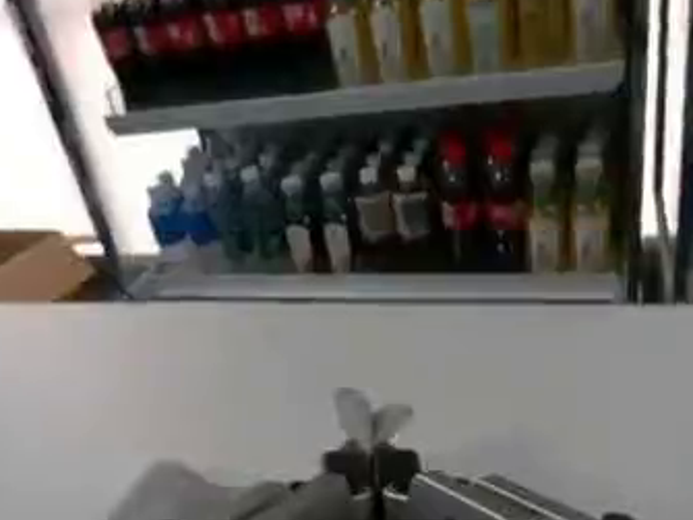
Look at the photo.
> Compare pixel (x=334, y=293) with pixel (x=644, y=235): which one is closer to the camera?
pixel (x=644, y=235)
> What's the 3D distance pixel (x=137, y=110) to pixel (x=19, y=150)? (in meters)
around 1.26m
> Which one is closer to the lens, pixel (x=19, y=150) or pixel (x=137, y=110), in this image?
pixel (x=137, y=110)
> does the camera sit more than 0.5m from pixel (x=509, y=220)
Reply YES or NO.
YES
